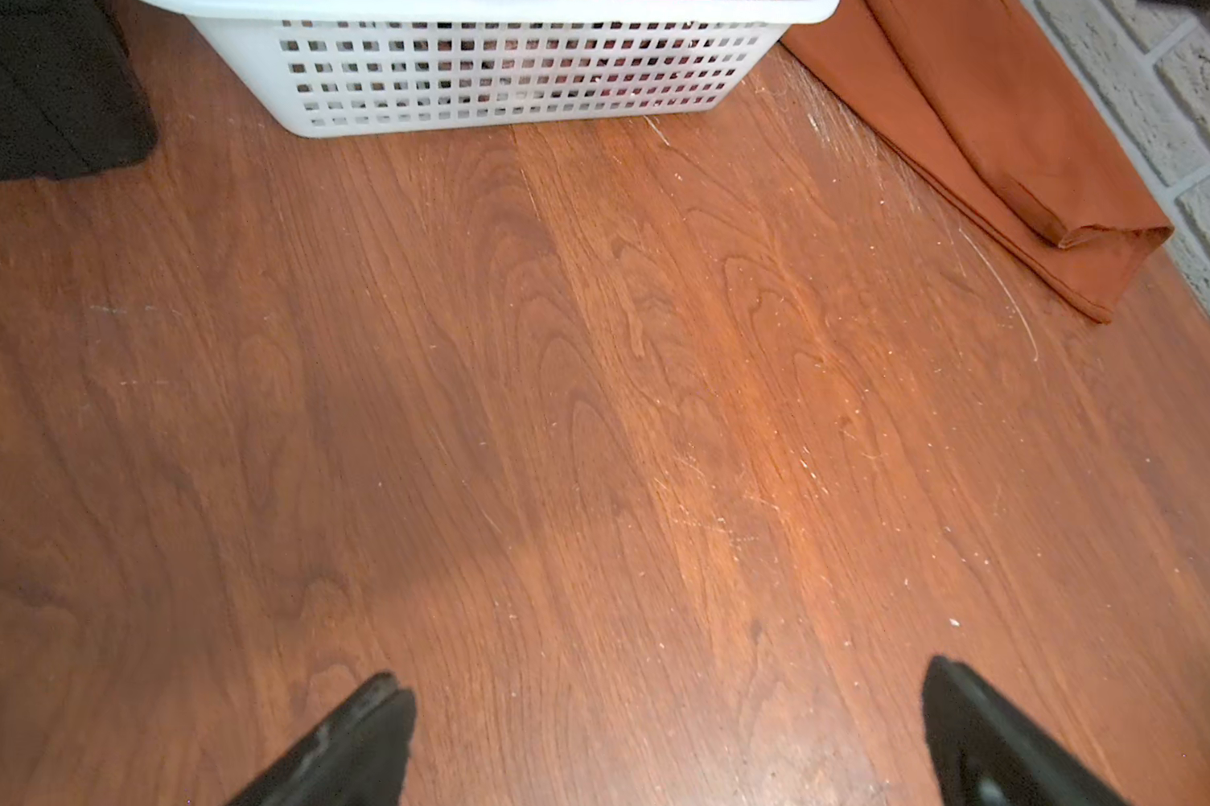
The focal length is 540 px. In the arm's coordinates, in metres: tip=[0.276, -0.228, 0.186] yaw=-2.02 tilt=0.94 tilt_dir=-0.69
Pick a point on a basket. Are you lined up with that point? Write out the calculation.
Basket: at (356, 54)
Going straight down, the gripper lands at: (559, 657)
Gap right in the picture ≈ -0.118 m
Gap up in the picture ≈ 0.231 m
Picture right, in the arm's axes = (cos(yaw), sin(yaw)) = (cos(-2.02), sin(-2.02)) = (-0.434, -0.901)
Picture up, in the arm's axes = (-sin(yaw), cos(yaw)) = (0.901, -0.434)
Move = gap right · picture right + gap up · picture up = -0.118 · (-0.434, -0.901) + 0.231 · (0.901, -0.434) = (0.259, 0.006) m
Goal = tip + move = (0.276, -0.228) + (0.259, 0.006) = (0.535, -0.222) m
Distance to move = √(0.259² + 0.006²) = 0.259 m
Lined up (within 0.02 m)? 0.259 ≥ 0.02, so no
